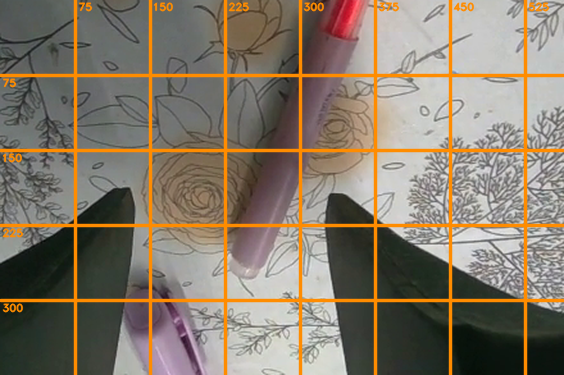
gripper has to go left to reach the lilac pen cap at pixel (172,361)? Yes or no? yes
